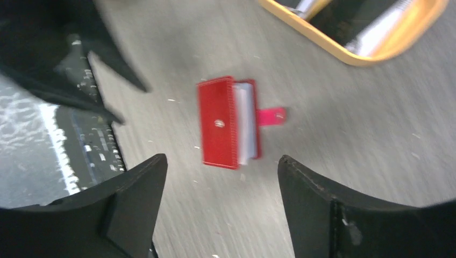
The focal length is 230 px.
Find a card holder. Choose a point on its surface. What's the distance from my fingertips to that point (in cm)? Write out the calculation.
Where the fingertips would meet: at (220, 160), depth ≈ 14.9 cm
Card holder: at (232, 117), depth ≈ 27.2 cm
Forward = object depth - fingertip depth = 27.2 - 14.9 = 12.3 cm
Right of the fingertips ≈ 1.1 cm
Down from the fingertips ≈ -3.4 cm
Straight-line distance = √(forward² + right² + down²) = √(12.3² + 1.1² + (-3.4)²) = 12.8 cm
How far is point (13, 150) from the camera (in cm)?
44.7
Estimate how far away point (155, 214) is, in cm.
12.7
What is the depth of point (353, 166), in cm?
27.0
